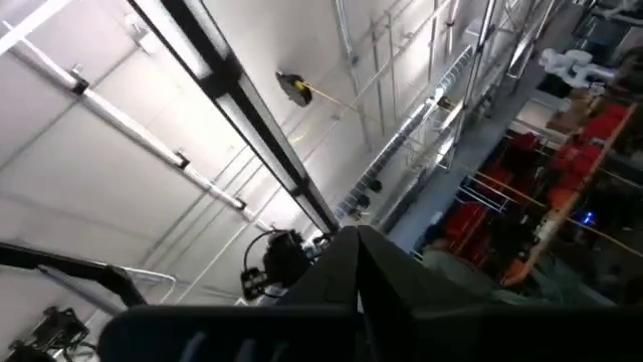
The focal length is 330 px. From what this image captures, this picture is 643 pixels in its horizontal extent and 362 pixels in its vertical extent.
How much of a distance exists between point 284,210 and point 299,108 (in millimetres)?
1277

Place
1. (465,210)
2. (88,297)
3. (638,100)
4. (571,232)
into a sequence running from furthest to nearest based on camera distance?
1. (465,210)
2. (571,232)
3. (638,100)
4. (88,297)

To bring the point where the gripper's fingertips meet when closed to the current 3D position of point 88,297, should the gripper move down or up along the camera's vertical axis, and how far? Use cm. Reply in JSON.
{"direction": "down", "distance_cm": 23.1}

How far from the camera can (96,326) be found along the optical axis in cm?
244.7

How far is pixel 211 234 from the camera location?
3.010 m

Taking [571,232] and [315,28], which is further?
[571,232]

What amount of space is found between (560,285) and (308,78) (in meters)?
2.575

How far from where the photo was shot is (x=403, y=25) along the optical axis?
347.3 cm

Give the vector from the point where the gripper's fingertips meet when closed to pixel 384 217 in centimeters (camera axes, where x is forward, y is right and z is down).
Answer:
(470.4, 90.6, 50.1)

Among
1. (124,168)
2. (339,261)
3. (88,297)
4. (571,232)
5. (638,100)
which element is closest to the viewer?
(339,261)

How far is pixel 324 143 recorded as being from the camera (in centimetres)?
351.3

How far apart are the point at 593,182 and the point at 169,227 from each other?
3382 mm

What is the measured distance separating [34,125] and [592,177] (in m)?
3.420

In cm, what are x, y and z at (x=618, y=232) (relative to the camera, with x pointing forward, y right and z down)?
(305.2, 281.9, 47.7)

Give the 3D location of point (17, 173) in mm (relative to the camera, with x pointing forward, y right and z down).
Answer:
(1616, -1540, -47)

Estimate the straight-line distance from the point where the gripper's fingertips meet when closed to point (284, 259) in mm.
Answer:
449

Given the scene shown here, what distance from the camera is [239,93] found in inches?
59.02

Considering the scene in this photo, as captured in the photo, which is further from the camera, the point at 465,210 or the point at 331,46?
the point at 465,210

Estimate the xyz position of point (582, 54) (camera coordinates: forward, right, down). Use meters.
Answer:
(2.697, 2.188, -1.077)

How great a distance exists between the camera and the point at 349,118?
363.8cm

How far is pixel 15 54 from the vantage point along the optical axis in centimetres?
138.6

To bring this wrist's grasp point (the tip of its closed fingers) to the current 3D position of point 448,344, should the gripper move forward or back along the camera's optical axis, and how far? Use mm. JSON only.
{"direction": "back", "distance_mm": 66}

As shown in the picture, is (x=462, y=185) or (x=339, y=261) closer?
(x=339, y=261)

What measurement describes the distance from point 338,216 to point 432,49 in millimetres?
2530

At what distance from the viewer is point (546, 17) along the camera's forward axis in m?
4.371

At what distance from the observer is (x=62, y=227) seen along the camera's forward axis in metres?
1.920

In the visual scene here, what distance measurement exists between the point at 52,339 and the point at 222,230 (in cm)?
140.3
